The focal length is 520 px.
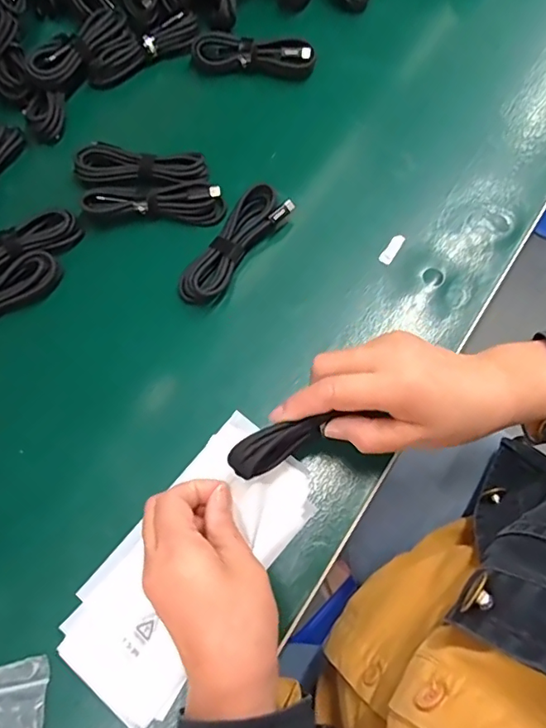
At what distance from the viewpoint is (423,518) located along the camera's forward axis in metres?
0.455

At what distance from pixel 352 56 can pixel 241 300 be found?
0.265 m

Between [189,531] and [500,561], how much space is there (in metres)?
0.158

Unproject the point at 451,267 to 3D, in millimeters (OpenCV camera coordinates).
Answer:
(142, -77, 417)

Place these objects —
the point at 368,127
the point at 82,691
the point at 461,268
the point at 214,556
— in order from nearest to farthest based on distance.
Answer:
the point at 214,556, the point at 82,691, the point at 461,268, the point at 368,127

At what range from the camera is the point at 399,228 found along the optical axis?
432mm

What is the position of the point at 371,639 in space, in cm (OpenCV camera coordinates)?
(6.4, 17.8, 33.9)

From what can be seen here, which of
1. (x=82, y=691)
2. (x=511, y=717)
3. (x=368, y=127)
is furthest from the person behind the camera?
(x=368, y=127)

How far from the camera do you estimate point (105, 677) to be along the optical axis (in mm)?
322

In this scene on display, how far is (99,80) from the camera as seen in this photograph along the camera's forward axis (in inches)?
19.14

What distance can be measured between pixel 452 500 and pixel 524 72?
39.7cm

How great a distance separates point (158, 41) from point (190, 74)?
38mm

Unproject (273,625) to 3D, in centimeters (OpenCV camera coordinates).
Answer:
(0.0, 14.1, 28.2)

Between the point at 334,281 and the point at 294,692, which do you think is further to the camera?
the point at 334,281

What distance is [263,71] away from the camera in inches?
18.85

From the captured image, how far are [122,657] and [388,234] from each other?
362mm

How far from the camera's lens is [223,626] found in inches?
10.54

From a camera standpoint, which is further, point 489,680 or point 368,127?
point 368,127

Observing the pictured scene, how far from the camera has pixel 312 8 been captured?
20.34 inches

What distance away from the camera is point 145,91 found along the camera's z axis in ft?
1.617

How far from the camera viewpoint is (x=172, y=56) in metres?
0.488

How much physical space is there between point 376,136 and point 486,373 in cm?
25.1
